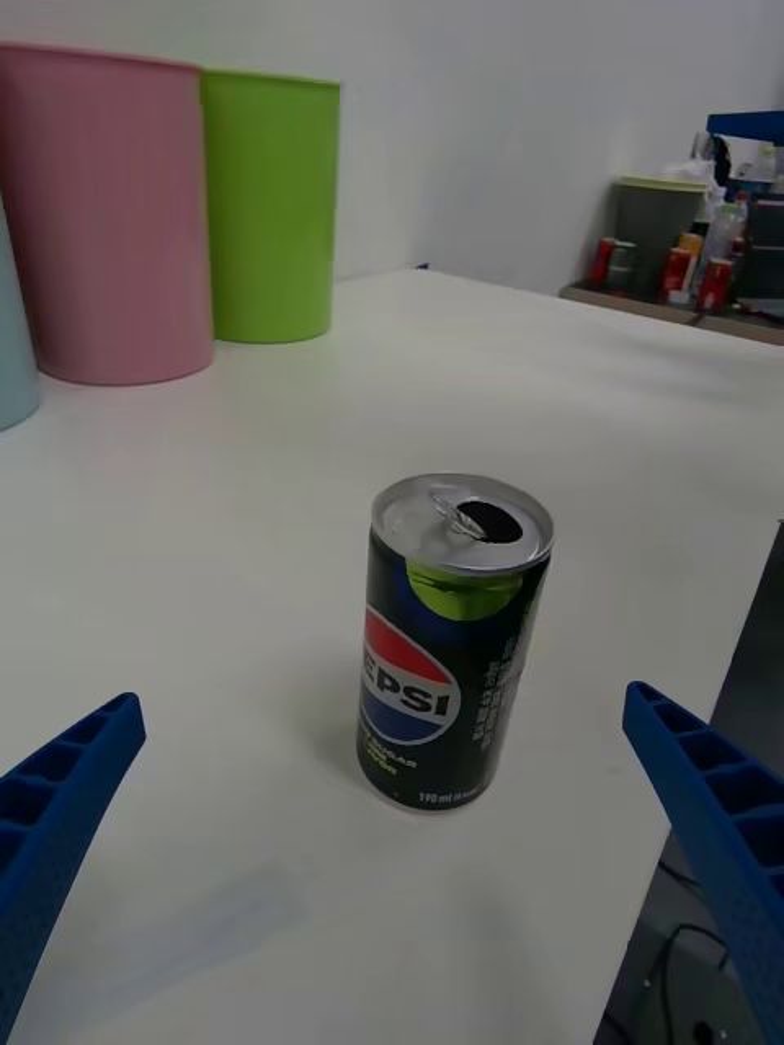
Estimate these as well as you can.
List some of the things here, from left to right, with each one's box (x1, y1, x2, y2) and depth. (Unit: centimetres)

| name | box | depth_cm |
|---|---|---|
| pink plastic bin | [0, 46, 214, 385] | 42.9 |
| green plastic bin | [203, 72, 340, 343] | 53.6 |
| black pepsi can | [358, 474, 554, 810] | 16.7 |
| red can | [590, 237, 616, 286] | 155.0 |
| red can | [660, 248, 693, 297] | 153.1 |
| red can | [696, 258, 733, 312] | 148.9 |
| clear plastic bottle | [735, 191, 750, 240] | 165.1 |

